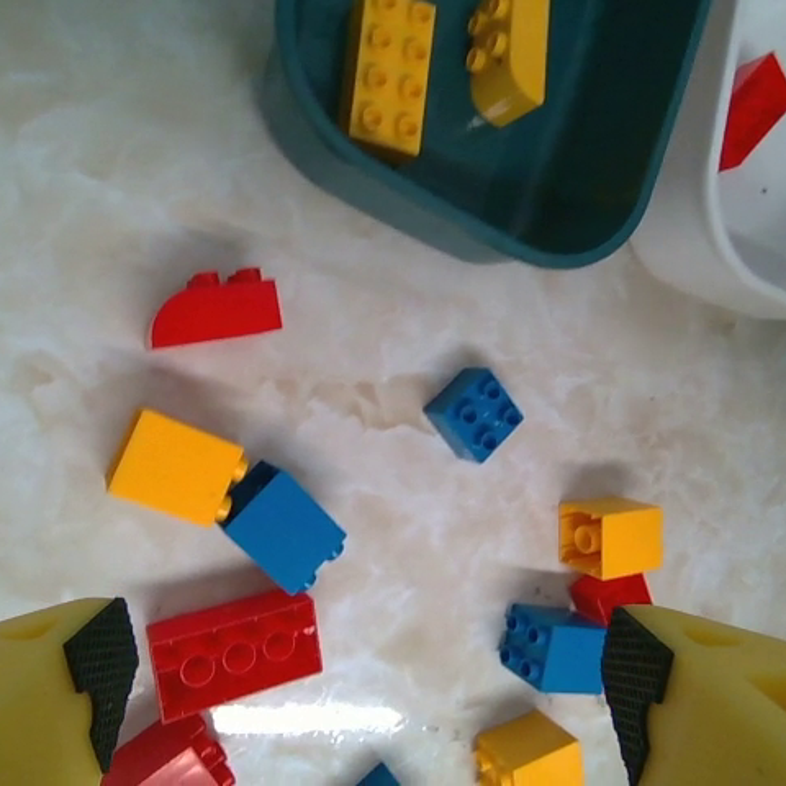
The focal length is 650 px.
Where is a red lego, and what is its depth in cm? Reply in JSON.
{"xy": [216, 655], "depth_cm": 24.3}
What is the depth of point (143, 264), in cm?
24.9
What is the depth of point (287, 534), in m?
0.243
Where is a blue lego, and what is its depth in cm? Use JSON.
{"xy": [475, 413], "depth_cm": 28.4}
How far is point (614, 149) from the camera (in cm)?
28.2
